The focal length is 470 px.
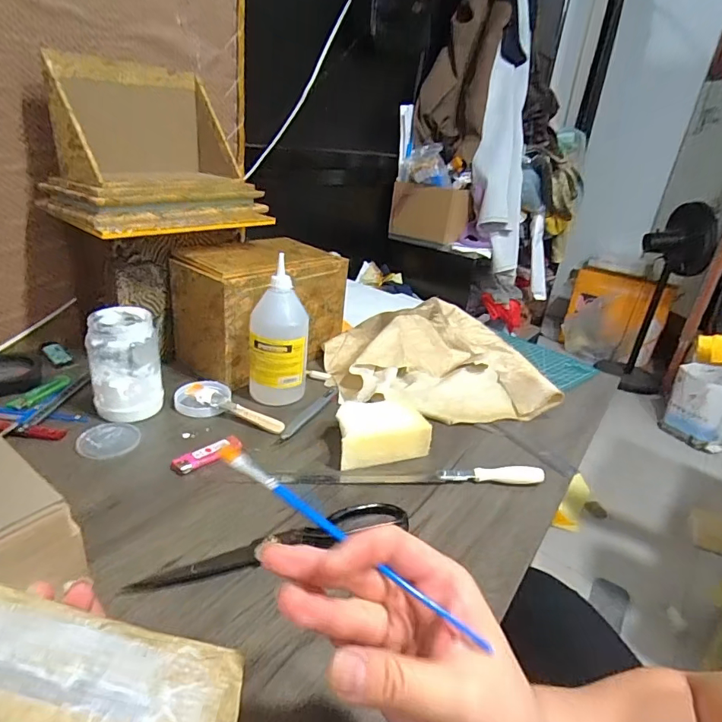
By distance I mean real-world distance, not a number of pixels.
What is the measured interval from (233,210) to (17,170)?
282mm

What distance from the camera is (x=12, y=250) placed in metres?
0.632

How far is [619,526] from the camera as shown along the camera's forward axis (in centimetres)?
154.9

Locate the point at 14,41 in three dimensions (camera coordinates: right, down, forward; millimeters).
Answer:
(-423, -389, 553)

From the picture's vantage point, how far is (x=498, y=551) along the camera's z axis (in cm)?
44.5

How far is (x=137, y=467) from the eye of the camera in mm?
498

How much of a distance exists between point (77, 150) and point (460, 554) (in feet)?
2.071

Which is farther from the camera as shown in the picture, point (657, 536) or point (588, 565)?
point (657, 536)

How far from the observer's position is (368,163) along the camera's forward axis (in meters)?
1.238

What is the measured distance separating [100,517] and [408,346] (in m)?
0.486

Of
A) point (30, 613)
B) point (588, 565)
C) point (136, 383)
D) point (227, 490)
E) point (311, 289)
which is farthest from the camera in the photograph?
point (588, 565)

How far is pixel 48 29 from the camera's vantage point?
0.569 metres

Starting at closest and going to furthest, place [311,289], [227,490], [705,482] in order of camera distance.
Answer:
[227,490], [311,289], [705,482]

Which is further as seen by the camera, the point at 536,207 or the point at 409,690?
the point at 536,207

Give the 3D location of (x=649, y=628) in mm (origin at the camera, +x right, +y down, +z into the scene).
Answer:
(730, 676, 1205)

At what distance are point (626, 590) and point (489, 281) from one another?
0.980m

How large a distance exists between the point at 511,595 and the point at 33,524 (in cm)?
37.8

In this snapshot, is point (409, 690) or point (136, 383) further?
point (136, 383)

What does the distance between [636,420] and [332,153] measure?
182.8 centimetres

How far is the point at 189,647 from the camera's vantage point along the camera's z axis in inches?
7.85

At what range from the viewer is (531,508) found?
507 millimetres

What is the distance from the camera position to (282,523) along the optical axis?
44.6 centimetres

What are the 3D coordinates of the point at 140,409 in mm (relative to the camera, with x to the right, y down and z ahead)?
(-271, 59, 570)
